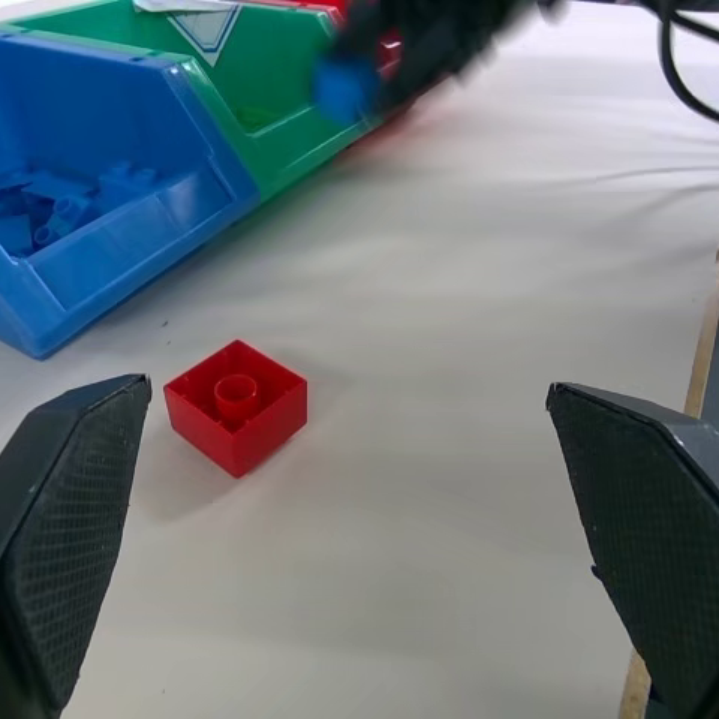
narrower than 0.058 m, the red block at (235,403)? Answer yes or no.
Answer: Yes.
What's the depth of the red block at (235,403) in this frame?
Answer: About 0.174 m.
